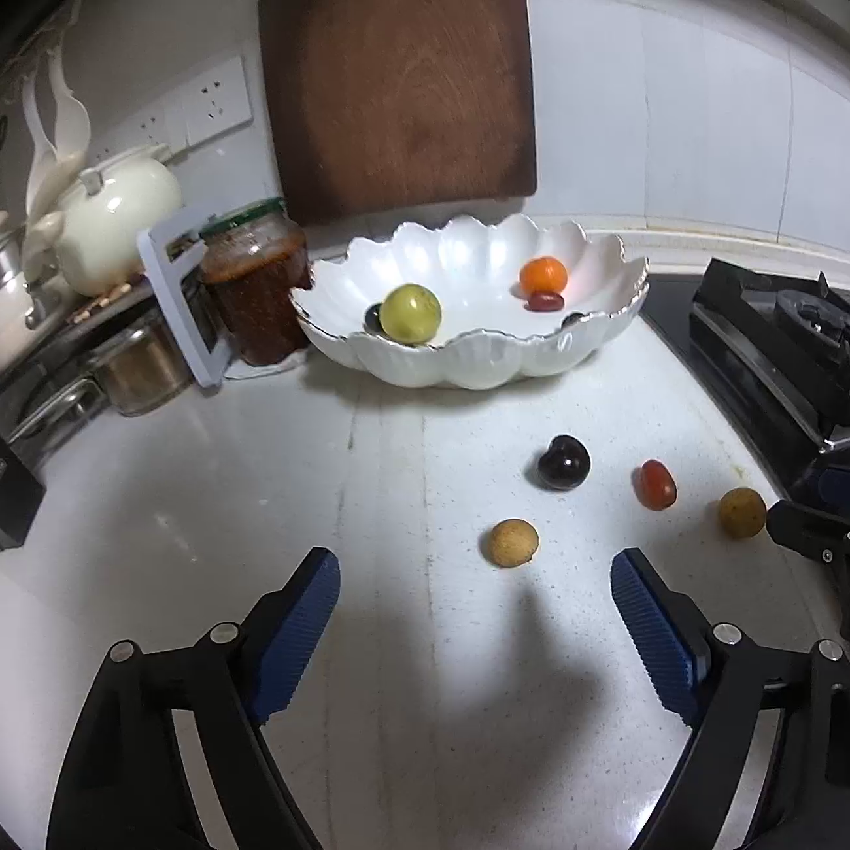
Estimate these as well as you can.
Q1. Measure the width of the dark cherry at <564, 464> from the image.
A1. Approximately 2.5 cm

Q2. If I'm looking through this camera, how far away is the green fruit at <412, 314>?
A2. Approximately 28.8 cm

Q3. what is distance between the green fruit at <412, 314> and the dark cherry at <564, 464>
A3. Approximately 16.7 cm

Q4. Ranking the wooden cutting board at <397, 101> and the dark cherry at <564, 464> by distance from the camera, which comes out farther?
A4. The wooden cutting board

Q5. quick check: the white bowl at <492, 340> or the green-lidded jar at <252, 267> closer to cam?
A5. The white bowl

